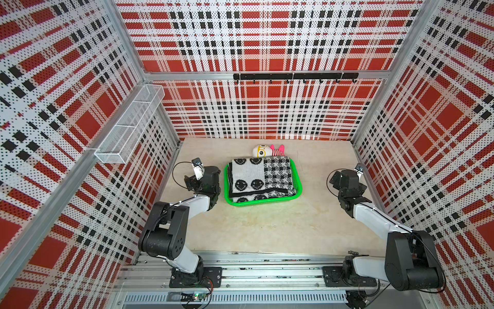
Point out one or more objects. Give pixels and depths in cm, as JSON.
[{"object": "green circuit board", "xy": [196, 296], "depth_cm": 70.2}, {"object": "white wire mesh shelf", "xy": [118, 147], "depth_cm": 69.6}, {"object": "black hook rail", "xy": [337, 77], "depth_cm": 90.2}]
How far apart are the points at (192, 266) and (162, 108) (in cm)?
84.6
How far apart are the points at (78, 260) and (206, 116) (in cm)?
83.4
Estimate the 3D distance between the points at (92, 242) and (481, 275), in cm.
124.4
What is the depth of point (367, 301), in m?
0.69
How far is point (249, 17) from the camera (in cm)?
75.0
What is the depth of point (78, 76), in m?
0.60
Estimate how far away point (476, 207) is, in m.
0.58
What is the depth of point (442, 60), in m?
0.68
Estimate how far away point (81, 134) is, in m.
0.60
